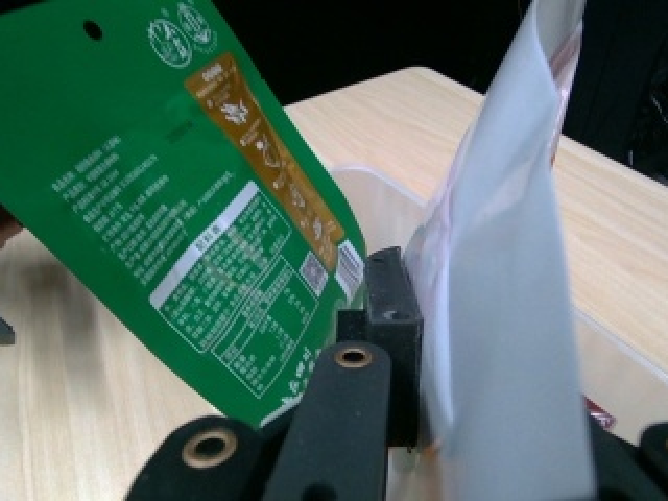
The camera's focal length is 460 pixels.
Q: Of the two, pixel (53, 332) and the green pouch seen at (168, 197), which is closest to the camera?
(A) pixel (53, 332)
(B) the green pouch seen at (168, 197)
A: B
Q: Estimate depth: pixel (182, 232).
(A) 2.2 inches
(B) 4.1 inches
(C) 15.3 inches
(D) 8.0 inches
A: D
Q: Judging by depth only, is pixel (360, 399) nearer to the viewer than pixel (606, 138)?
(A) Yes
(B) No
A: A
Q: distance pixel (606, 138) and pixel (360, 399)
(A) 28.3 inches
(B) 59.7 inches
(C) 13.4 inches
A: B
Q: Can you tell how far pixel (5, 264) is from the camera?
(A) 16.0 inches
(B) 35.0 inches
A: A
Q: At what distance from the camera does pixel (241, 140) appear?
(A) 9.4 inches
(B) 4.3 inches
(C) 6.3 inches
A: A
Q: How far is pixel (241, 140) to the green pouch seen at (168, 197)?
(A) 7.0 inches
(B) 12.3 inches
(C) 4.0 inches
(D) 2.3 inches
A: D
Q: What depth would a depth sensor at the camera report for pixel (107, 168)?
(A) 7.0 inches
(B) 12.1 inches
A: A
